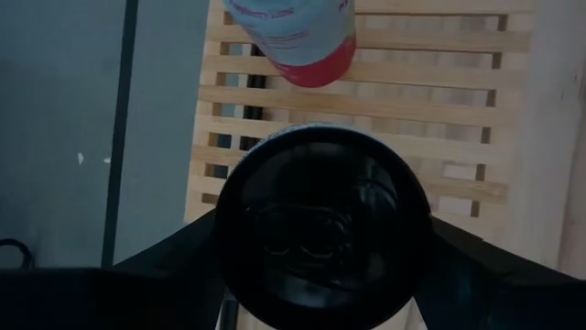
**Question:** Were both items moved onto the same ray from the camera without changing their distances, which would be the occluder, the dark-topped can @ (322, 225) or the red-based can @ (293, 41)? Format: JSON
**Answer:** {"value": "the dark-topped can"}

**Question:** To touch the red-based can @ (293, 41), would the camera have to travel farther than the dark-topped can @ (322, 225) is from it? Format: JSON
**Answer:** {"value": "yes"}

